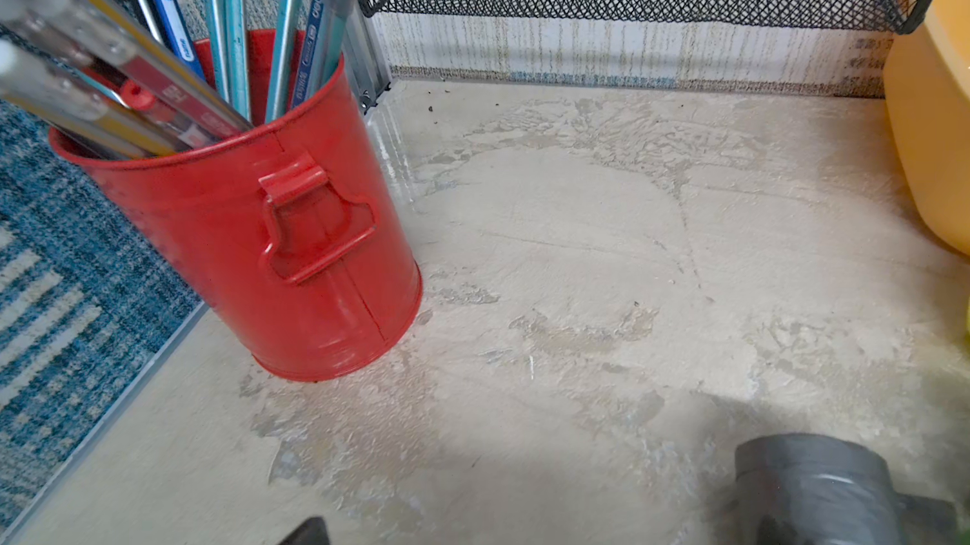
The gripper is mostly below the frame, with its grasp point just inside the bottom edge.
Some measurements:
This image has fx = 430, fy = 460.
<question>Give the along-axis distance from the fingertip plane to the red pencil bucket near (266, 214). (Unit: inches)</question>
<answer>Approx. 2.7 inches.</answer>
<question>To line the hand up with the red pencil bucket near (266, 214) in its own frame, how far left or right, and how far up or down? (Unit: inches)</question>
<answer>3.4 inches to the left / 1.8 inches up.</answer>
